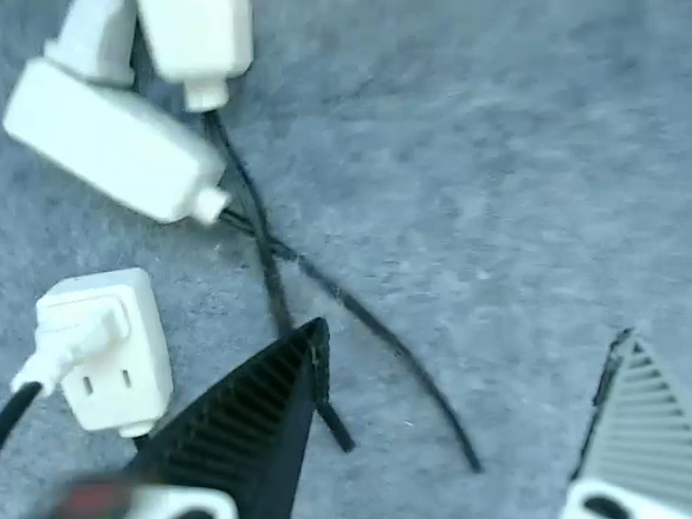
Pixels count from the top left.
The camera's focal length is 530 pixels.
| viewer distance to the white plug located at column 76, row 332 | 6.1 inches |
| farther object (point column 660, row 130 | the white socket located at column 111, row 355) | The white socket located at column 111, row 355 |
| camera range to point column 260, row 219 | 5.7 inches |
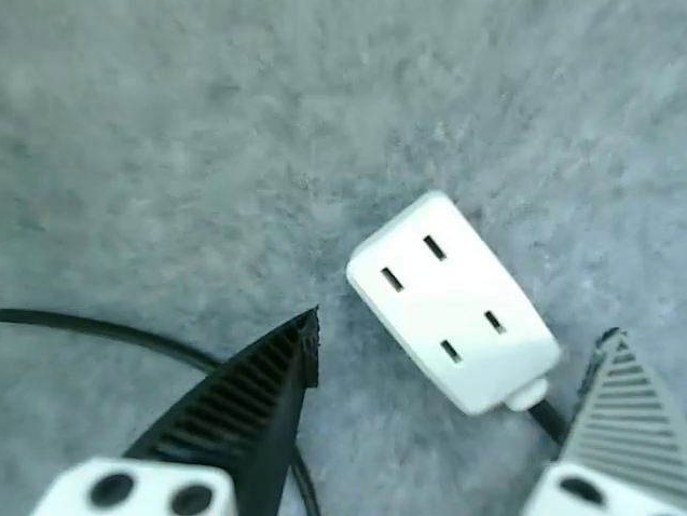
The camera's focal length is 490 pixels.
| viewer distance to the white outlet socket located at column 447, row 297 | 4.5 inches |
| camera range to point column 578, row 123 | 4.8 inches |
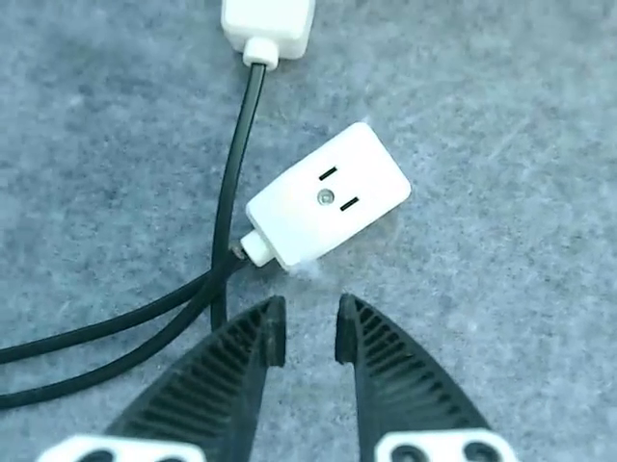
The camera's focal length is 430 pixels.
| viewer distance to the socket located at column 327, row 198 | 5.4 inches |
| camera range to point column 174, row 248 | 6.1 inches |
